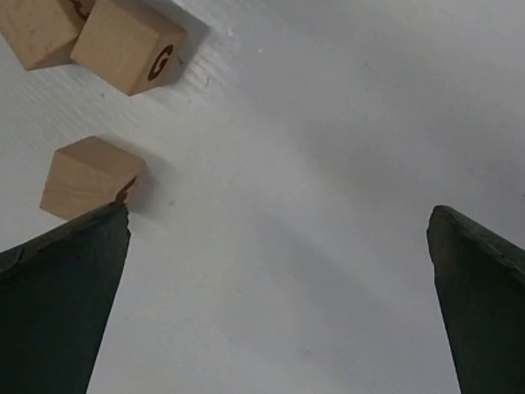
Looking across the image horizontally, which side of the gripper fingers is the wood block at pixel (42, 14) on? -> Left.
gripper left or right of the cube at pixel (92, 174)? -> Right.
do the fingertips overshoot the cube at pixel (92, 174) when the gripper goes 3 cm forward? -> No.
